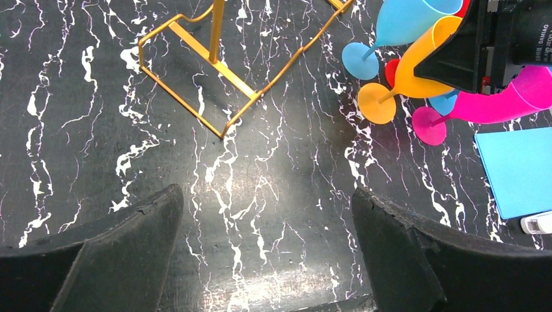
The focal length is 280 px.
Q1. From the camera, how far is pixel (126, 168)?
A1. 14 in.

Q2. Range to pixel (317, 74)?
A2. 18 in.

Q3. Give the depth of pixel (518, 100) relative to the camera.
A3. 13 in.

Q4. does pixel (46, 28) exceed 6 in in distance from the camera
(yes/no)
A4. Yes.

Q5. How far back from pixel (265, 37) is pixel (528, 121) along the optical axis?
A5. 5 in.

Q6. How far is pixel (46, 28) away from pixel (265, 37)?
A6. 12 in.

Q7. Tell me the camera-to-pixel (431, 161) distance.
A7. 19 in.

